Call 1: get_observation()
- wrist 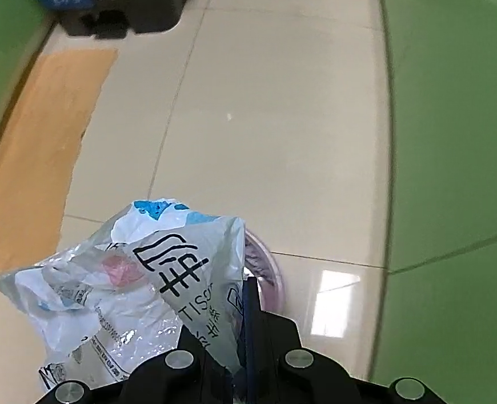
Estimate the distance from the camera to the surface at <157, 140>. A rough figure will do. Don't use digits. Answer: seventy centimetres
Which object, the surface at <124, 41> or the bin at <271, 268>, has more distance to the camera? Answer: the surface at <124, 41>
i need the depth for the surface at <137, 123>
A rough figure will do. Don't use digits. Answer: seventy-two centimetres
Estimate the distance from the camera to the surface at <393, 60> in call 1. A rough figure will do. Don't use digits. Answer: sixty-six centimetres
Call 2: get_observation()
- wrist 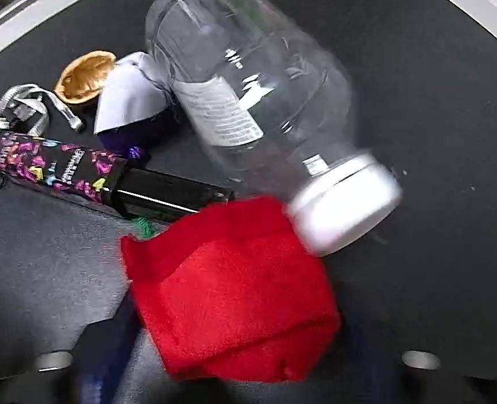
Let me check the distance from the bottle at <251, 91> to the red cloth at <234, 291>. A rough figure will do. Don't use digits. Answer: six centimetres
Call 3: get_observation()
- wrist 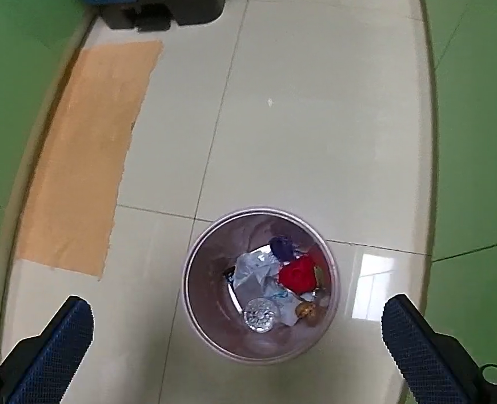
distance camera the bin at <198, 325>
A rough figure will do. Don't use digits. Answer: forty-six centimetres
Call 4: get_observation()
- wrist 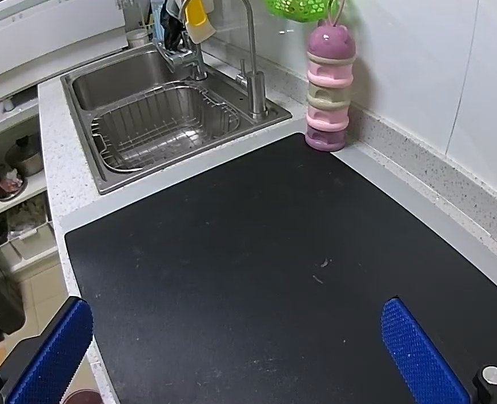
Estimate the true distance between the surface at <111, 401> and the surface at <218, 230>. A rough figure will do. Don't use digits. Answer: twenty-six centimetres
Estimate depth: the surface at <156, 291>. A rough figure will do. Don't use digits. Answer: forty-one centimetres
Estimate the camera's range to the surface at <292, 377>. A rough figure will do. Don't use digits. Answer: thirty-two centimetres
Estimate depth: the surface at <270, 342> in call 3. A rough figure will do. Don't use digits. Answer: fifty-two centimetres
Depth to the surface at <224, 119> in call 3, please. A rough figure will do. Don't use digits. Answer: seventy-four centimetres
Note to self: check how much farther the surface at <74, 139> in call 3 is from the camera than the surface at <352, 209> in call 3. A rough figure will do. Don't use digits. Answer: fourteen centimetres
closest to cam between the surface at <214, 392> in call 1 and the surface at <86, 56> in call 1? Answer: the surface at <214, 392> in call 1
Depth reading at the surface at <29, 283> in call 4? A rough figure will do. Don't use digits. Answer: one hundred forty-one centimetres
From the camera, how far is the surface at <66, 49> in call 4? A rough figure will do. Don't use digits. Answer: one hundred one centimetres
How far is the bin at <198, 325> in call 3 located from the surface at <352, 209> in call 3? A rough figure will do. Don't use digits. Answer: thirty-six centimetres
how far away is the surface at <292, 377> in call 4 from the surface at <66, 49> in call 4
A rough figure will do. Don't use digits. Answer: one hundred nineteen centimetres
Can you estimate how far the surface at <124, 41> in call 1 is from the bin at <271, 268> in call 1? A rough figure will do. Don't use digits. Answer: seventy-one centimetres
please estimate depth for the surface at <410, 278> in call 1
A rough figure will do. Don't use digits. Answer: forty-five centimetres
